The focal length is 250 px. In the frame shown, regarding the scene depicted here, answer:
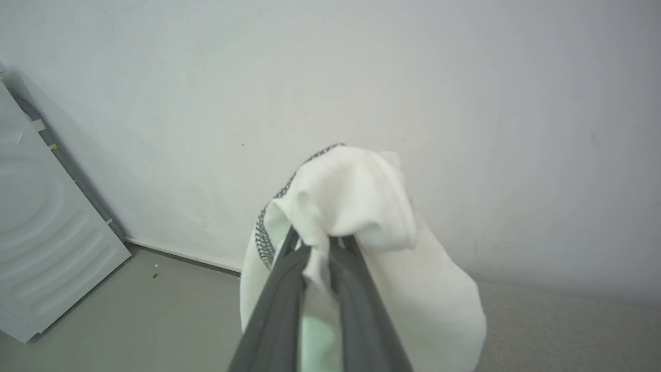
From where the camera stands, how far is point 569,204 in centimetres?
37.9

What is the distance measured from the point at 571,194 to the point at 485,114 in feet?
0.662

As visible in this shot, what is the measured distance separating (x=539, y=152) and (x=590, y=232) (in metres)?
0.172

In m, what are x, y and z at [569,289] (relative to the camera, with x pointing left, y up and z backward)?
(-0.459, -0.205, -0.457)

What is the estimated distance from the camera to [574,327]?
1.121 feet

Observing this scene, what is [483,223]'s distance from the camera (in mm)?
449

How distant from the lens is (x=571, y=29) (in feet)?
0.891

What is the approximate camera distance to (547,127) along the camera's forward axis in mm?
336

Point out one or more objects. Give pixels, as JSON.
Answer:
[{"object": "garment", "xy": [356, 206]}, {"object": "white ribbed panel", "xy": [47, 243]}]

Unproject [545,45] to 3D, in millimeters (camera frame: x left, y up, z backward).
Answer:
(-253, 158, -281)

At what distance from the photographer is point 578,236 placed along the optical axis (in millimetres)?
399

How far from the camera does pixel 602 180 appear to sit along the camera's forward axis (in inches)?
13.42

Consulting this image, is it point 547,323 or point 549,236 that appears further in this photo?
point 549,236

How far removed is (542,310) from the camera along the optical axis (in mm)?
373

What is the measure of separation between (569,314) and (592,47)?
0.372 metres

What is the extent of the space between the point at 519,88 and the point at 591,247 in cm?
31.4

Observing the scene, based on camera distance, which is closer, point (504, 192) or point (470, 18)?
point (470, 18)

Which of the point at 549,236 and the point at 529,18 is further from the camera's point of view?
the point at 549,236
